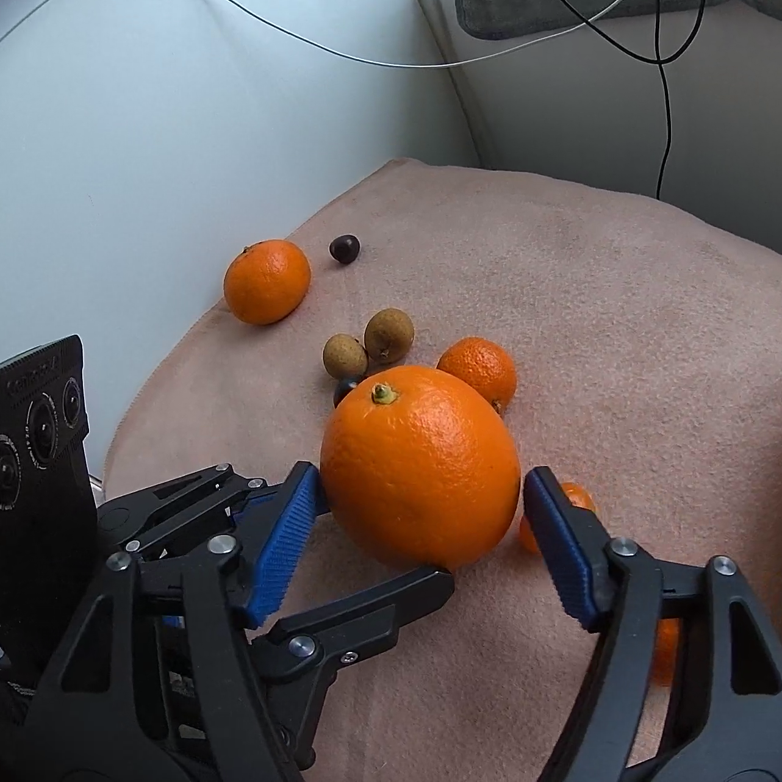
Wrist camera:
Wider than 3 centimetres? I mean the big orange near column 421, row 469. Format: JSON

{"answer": true}

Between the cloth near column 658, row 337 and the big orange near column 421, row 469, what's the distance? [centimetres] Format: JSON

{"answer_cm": 14}

